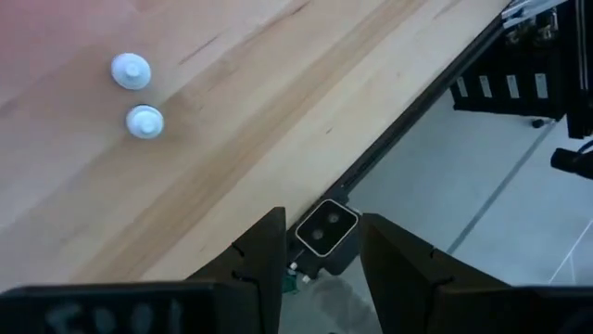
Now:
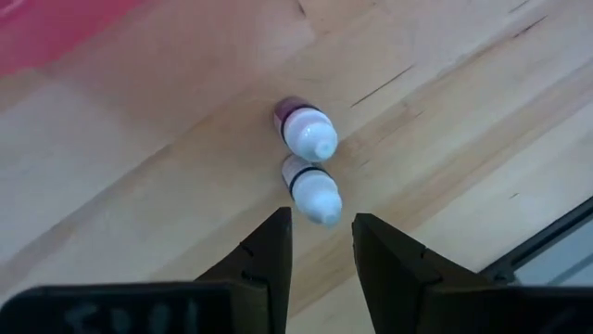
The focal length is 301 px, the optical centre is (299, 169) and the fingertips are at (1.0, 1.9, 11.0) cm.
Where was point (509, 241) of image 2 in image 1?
[336, 170]
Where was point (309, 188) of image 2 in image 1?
[139, 119]
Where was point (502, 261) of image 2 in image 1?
[336, 185]
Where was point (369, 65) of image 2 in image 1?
[187, 32]
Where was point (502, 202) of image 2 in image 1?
[321, 136]
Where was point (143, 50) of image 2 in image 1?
out of view
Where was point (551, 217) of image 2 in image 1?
[364, 145]
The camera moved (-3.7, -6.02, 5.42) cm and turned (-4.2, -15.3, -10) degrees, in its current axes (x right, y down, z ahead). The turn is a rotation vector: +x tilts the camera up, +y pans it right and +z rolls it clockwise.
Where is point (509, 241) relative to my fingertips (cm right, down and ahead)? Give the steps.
In image 1: (336, 170)
Lens distortion: small
Without the rotation = (336, 170) rotated by (4.2, 15.3, 10) degrees = (423, 161)
Disparity in x = 423 - 509 = -86 px
Pixels from centre = 423 - 299 = 124 px
Depth = (focal length * move right - pixels from centre * move ahead) / disparity = (301 * (-3.7) - 124 * 5.42) / (-86) = (-1113.7 - 672.08) / (-86) = -1785.78 / (-86) = 20.8 cm
Right of the camera ~ 14.8 cm
Down from the camera ~ 5.0 cm
From the fingertips = (right, down, depth) - fingertips = (14.8, 5.0, 20.8) - (1.0, 1.9, 11.0) = (13.8, 3.1, 9.8) cm
Is that point where the fingertips would close? no
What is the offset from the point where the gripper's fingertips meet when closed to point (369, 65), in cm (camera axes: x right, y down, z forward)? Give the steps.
In image 1: (187, 32)
Lens distortion: small
Without the rotation = (187, 32) rotated by (4.2, 15.3, 10) degrees = (296, 2)
Disparity in x = 296 - 369 = -73 px
Pixels from centre = 296 - 299 = -3 px
Depth = (focal length * move right - pixels from centre * move ahead) / disparity = (301 * (-3.7) - (-3) * 5.42) / (-73) = (-1113.7 - (-16.26)) / (-73) = -1097.44 / (-73) = 15.0 cm
Right of the camera = (x - centre x) * depth / focal length = (369 - 299) * 15.0 / 301 = 3.5 cm
Down from the camera = (y - centre y) * depth / focal length = (65 - 169) * 15.0 / 301 = -5.2 cm
From the fingertips = (right, down, depth) - fingertips = (3.5, -5.2, 15.0) - (1.0, 1.9, 11.0) = (2.5, -7.1, 4.0) cm
Is that point where the fingertips would close? no
